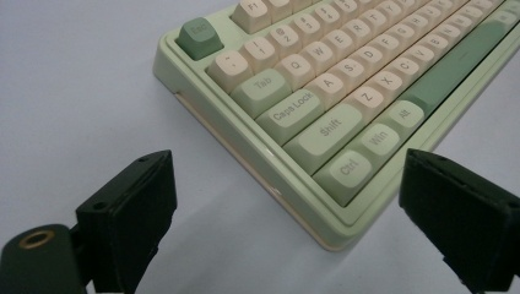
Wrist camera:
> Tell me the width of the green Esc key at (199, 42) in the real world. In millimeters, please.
Approx. 20 millimeters.
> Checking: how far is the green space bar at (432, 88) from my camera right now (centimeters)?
Approx. 14.5 centimeters.
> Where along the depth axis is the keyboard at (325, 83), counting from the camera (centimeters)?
Approx. 13.7 centimeters.
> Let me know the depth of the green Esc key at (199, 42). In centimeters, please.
Approx. 13.6 centimeters.
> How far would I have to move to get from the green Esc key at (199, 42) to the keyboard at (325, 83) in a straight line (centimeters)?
Approx. 6.8 centimeters.
